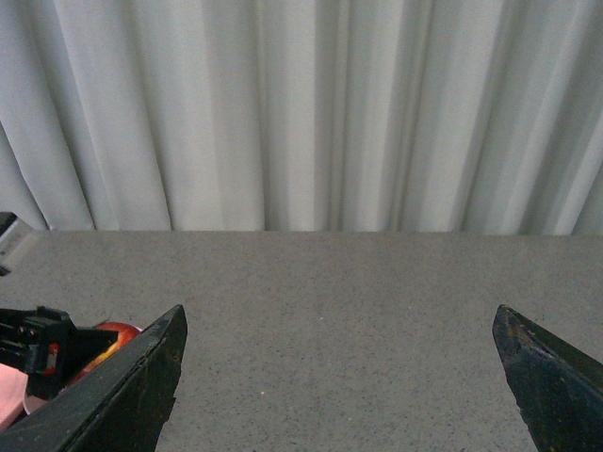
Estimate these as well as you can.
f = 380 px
- How far off is the surface at (242, 77) from whoever took this picture?
- 56.1cm.
- How far off is the surface at (295, 240) from whoever took this picture?
- 66.9cm.
- How far off is the surface at (580, 316) from whoever took this picture?
- 50.9cm.
- How far off is the surface at (331, 392) from whoever took this picture?
- 40.4cm.
- How far off is the surface at (12, 118) from whoever took this picture?
- 56.2cm.
- How far off is the surface at (466, 94) from whoever took this picture?
- 58.3cm.
- In this image, is the surface at (422, 429) over 20cm away from the camera? Return a boolean.
- True
